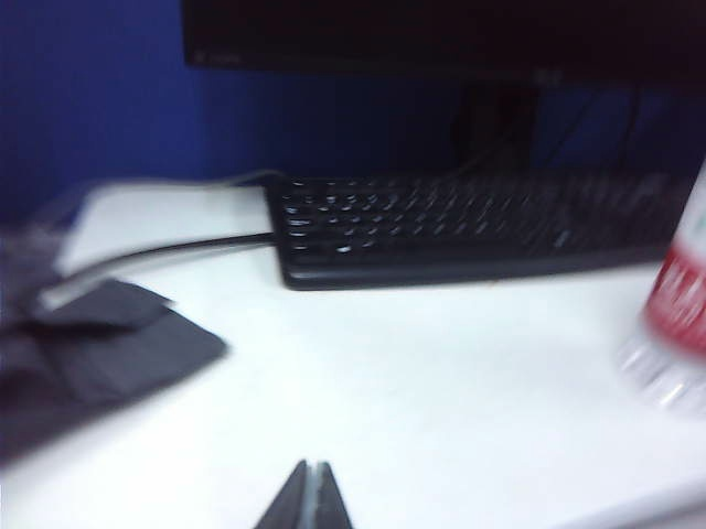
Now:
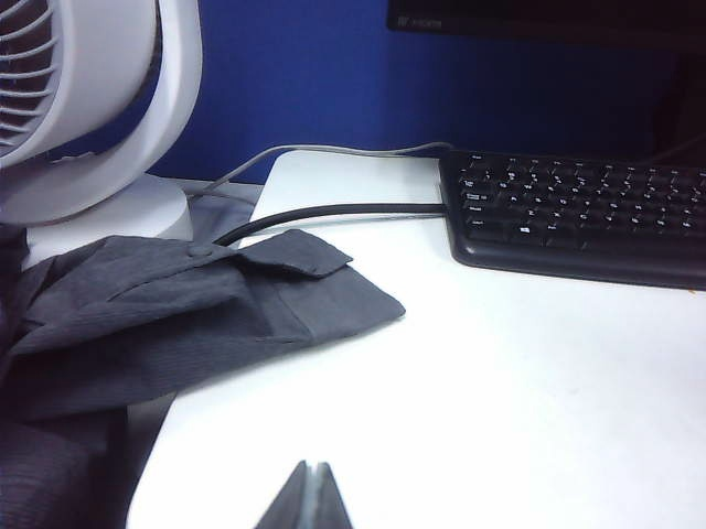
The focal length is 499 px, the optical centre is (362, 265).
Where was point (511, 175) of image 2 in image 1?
[330, 199]
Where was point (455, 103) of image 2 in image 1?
[276, 132]
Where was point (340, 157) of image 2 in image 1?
[164, 194]
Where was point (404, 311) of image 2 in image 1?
[229, 347]
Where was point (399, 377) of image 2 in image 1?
[225, 417]
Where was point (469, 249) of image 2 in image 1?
[295, 275]
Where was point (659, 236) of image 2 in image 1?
[460, 240]
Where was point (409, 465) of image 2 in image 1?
[234, 507]
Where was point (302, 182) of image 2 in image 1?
[121, 225]
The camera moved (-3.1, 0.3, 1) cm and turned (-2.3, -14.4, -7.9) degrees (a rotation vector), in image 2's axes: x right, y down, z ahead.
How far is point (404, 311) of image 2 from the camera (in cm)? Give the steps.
In image 1: (229, 347)
Lens distortion: small
Without the rotation = (229, 347) rotated by (2.3, 14.4, 7.9) degrees = (349, 314)
Shift in x = 349 - 404 = -55 px
Pixels from centre = 349 - 362 = -13 px
Depth = (focal length * move right - pixels from centre * move ahead) / shift = (499 * (-3.1) - (-13) * 1) / (-55) = (-1546.9 - (-13)) / (-55) = -1533.9 / (-55) = 27.9 cm
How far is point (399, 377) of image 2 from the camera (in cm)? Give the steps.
In image 1: (225, 417)
Lens distortion: small
Without the rotation = (225, 417) rotated by (2.3, 14.4, 7.9) degrees = (337, 379)
Shift in x = 337 - 399 = -62 px
Pixels from centre = 337 - 362 = -25 px
Depth = (focal length * move right - pixels from centre * move ahead) / shift = (499 * (-3.1) - (-25) * 1) / (-62) = (-1546.9 - (-25)) / (-62) = -1521.9 / (-62) = 24.5 cm
